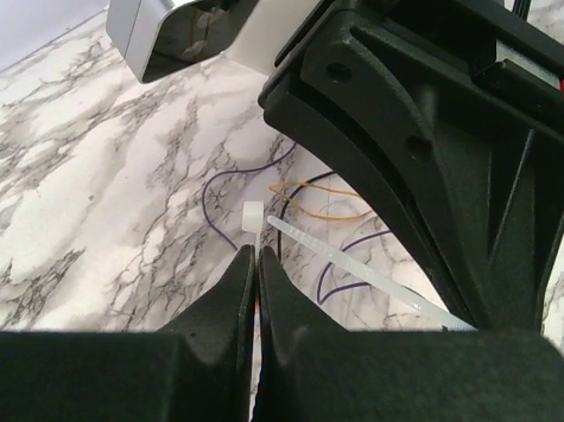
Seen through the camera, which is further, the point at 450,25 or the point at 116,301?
the point at 116,301

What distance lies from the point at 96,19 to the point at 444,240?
633mm

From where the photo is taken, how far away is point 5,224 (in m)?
0.374

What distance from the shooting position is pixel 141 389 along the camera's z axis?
3.1cm

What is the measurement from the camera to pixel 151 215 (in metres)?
0.364

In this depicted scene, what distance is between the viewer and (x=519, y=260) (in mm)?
153

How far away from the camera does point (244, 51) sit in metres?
0.166

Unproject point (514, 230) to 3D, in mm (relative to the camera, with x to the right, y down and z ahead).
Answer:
(76, 6, 155)

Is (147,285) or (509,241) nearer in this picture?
(509,241)

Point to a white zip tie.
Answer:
(359,272)

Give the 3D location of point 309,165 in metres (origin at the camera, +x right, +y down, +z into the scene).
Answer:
(0.022, -0.038, 0.384)

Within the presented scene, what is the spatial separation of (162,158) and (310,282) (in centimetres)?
18.7

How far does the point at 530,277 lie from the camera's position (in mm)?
153

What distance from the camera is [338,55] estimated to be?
0.131 m

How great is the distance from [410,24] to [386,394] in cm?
13.9

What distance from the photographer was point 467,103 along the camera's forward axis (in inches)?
5.79

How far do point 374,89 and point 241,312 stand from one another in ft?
0.255

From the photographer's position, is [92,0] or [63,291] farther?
[92,0]
